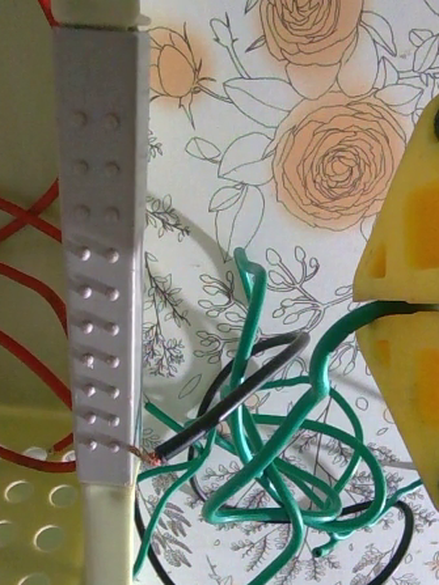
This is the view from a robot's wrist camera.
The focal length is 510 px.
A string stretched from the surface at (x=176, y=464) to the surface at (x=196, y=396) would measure 4 centimeters.
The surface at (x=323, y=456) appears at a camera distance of 20 centimeters.
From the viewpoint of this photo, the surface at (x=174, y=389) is 19 centimeters away.
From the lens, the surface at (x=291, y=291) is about 17 centimeters away.
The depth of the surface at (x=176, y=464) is 21 centimeters.
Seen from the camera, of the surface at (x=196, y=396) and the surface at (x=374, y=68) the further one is the surface at (x=196, y=396).
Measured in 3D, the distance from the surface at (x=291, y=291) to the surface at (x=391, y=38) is 8 centimeters.
